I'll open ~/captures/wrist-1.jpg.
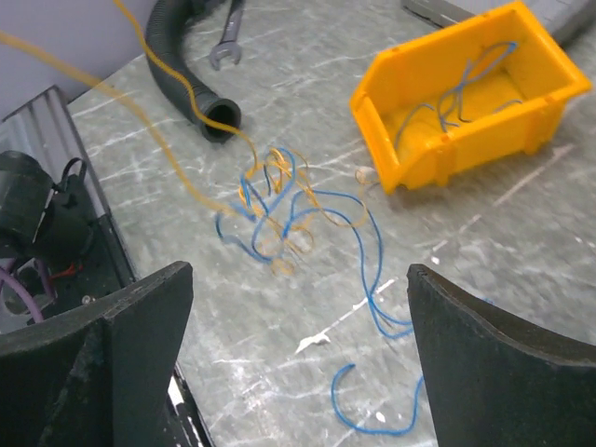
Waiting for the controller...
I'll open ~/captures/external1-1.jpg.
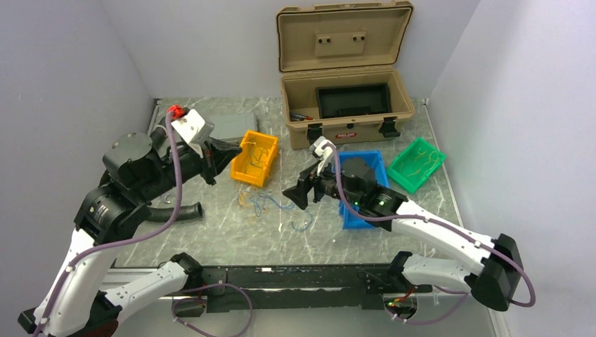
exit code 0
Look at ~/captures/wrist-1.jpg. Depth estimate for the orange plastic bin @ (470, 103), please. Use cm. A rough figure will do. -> 42 centimetres.
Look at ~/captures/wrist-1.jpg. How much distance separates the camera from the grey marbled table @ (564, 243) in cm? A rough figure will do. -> 34 centimetres.
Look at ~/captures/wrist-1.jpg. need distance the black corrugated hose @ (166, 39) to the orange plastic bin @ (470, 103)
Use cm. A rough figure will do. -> 40 centimetres.
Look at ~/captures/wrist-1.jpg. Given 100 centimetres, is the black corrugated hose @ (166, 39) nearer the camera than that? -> Yep.
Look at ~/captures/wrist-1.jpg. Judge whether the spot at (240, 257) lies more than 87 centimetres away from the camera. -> Nope.
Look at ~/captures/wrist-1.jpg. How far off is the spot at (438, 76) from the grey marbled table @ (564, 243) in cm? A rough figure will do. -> 20 centimetres.
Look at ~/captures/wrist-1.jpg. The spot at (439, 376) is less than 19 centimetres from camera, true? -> Yep.
